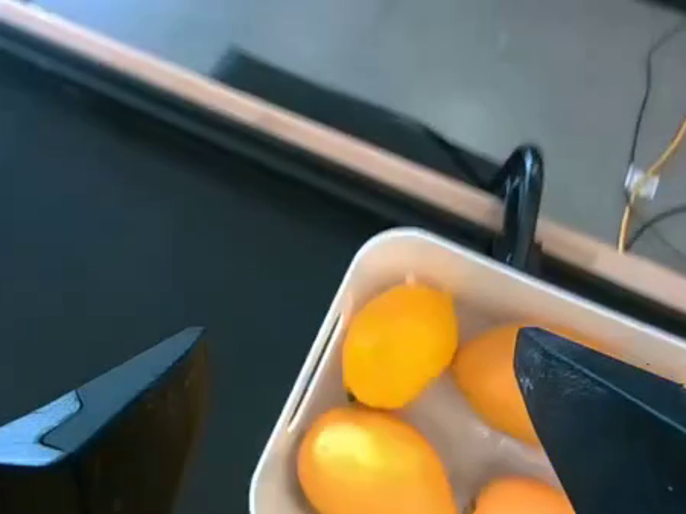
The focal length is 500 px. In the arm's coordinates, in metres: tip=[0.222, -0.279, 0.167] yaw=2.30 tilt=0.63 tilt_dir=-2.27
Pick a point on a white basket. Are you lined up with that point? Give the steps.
White basket: at (501, 295)
Where the gripper would land if lowered vertically: (379, 384)
Error right in the picture ≈ 0.056 m
Error up in the picture ≈ 0.041 m
Picture right, in the arm's axes = (cos(yaw), sin(yaw)) = (cos(2.30), sin(2.30)) = (-0.666, 0.746)
Picture up, in the arm's axes = (-sin(yaw), cos(yaw)) = (-0.746, -0.666)
Move = error right × picture right + error up × picture up = 0.056 × (-0.666, 0.746) + 0.041 × (-0.746, -0.666) = (-0.068, 0.014) m
Goal = tip + move = (0.222, -0.279) + (-0.068, 0.014) = (0.154, -0.265) m
Length of the move = √((-0.068)² + 0.014²) = 0.069 m
Lined up (within 0.02 m)? 0.069 ≥ 0.02, so no
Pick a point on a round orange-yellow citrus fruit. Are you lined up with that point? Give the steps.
Round orange-yellow citrus fruit: at (376, 485)
Where the gripper would land if lowered vertically: (379, 384)
Error right in the picture ≈ -0.003 m
Error up in the picture ≈ -0.042 m
Picture right, in the arm's axes = (cos(yaw), sin(yaw)) = (cos(2.30), sin(2.30)) = (-0.666, 0.746)
Picture up, in the arm's axes = (-sin(yaw), cos(yaw)) = (-0.746, -0.666)
Move = error right × picture right + error up × picture up = -0.003 × (-0.666, 0.746) + (-0.042) × (-0.746, -0.666) = (0.033, 0.026) m
Goal = tip + move = (0.222, -0.279) + (0.033, 0.026) = (0.255, -0.253) m
Length of the move = √(0.033² + 0.026²) = 0.042 m
Lined up (within 0.02 m)? 0.042 ≥ 0.02, so no
